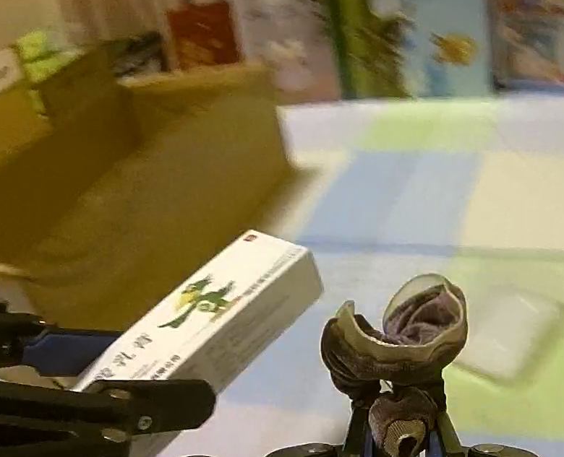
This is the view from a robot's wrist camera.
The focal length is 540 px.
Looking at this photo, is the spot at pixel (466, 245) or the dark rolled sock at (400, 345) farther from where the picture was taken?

Looks like the spot at pixel (466, 245).

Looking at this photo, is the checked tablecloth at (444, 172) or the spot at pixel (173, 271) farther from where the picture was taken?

Looks like the checked tablecloth at (444, 172).

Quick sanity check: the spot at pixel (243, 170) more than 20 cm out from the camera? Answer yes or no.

yes

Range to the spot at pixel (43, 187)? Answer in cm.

Roughly 53.9 cm from the viewpoint.

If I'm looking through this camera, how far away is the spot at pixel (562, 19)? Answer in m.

Looks like 0.593 m.

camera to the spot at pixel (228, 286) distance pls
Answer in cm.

Depth: 21.9 cm.

